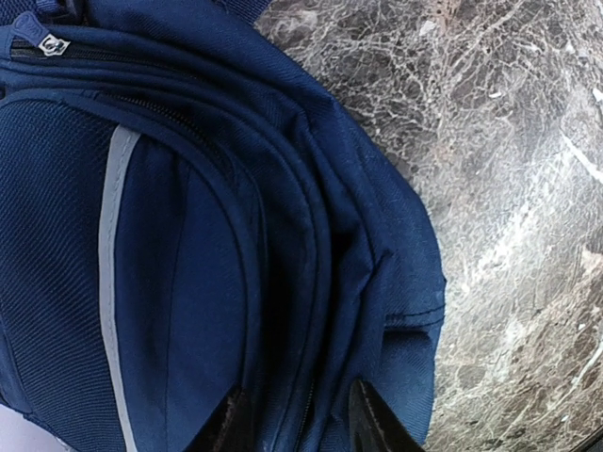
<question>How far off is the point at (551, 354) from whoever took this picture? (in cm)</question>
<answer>12.3 cm</answer>
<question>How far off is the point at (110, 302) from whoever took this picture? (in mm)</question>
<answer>108 mm</answer>
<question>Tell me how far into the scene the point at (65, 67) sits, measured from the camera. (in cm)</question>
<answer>9.9 cm</answer>
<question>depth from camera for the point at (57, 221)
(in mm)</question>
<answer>101 mm</answer>
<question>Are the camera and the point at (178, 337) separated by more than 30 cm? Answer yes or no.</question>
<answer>No</answer>
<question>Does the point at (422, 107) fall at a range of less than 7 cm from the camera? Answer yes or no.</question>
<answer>No</answer>
